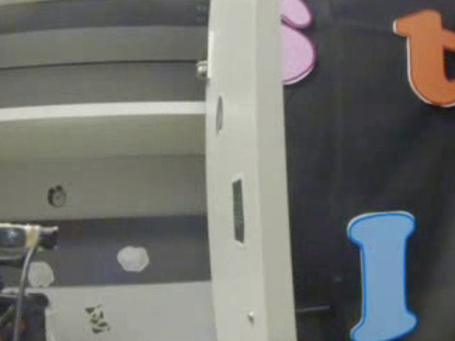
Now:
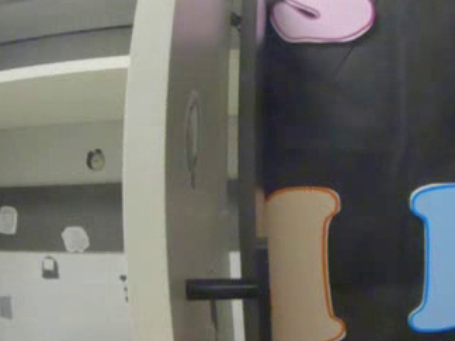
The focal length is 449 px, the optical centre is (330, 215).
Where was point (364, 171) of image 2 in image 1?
[308, 203]
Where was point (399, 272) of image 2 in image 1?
[339, 293]
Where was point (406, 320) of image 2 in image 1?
[348, 335]
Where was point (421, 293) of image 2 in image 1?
[361, 311]
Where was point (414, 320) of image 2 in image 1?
[355, 335]
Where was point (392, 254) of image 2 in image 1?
[333, 278]
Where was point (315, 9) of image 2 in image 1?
hidden
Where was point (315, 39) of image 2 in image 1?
hidden
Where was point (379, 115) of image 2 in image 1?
[318, 152]
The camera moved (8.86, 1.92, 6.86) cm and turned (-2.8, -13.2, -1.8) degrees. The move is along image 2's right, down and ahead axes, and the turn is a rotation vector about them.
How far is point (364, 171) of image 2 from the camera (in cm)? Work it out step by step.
In image 1: (308, 203)
Lens distortion: too large to triangulate
Depth ≈ 75.5 cm
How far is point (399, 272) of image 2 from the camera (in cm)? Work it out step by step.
In image 1: (339, 293)
Lens distortion: too large to triangulate
Depth ≈ 77.4 cm
